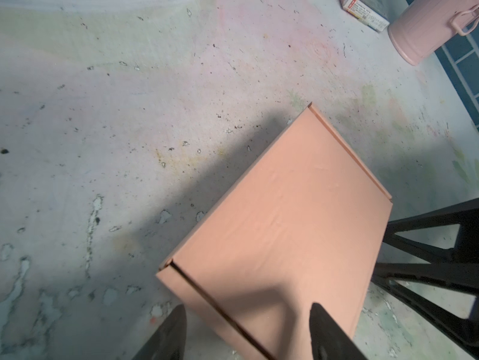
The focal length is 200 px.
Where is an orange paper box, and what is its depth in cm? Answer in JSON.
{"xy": [281, 250], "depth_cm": 11.2}
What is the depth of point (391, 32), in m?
0.388
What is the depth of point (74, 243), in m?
0.111
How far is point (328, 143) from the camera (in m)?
0.158
